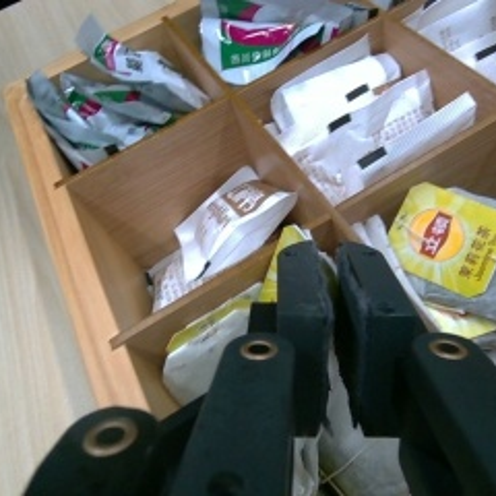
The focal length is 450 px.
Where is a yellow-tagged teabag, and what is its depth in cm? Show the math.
Position in the image: (449, 232)
Edges: (430, 279), (464, 199)
Size in pixels = sqrt((464 - 430)**2 + (279 - 199)**2) = 87 px
Actual size ~ 2.7 cm
Depth = focal length * actual size / size in pixels = 450 * 2.7 / 87 = 14.0 cm
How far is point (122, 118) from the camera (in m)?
0.18
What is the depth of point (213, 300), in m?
0.13
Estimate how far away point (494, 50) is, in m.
0.17
